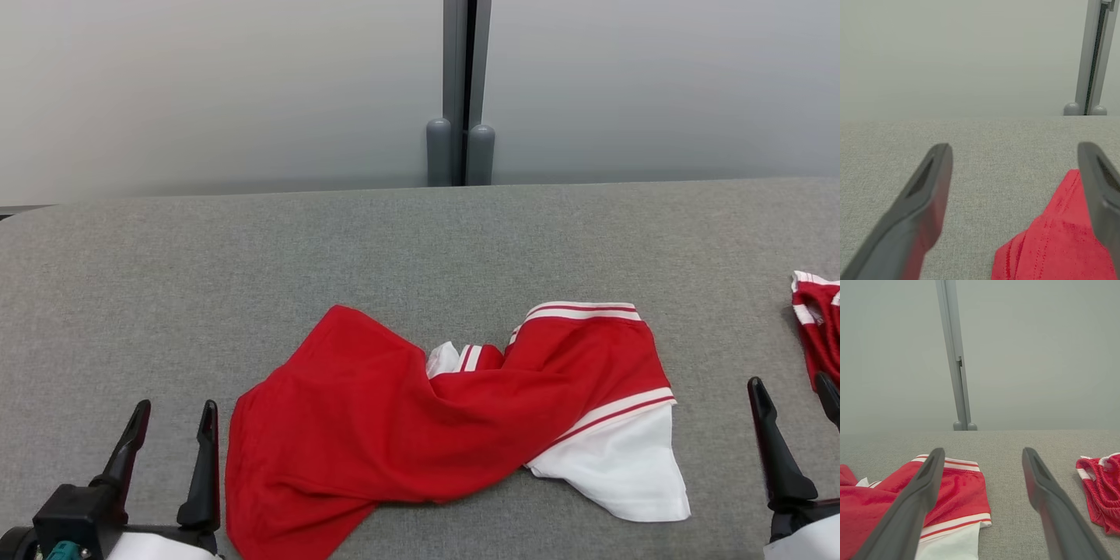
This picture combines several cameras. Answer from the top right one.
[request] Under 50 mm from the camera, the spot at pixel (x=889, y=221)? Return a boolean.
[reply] false
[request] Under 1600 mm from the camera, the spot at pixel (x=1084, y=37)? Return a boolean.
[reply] true
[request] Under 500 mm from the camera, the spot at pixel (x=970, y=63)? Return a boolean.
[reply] false
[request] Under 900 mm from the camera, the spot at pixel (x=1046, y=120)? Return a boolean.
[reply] true
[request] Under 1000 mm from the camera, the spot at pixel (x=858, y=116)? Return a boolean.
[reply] true
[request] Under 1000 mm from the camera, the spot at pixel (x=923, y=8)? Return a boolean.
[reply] true
